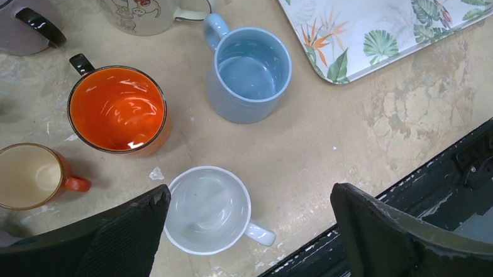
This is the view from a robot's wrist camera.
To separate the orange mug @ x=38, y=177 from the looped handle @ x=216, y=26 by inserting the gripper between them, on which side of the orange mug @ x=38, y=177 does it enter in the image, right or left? right
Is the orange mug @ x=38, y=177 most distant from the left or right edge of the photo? right
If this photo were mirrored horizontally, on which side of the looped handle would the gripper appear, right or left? left
